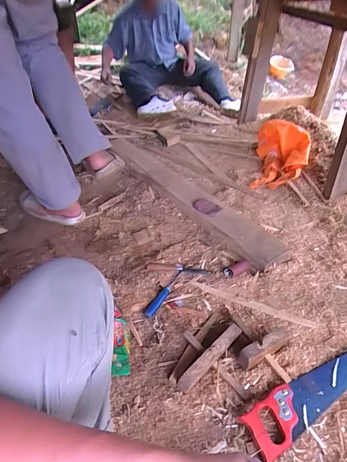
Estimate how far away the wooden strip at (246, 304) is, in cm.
90.0
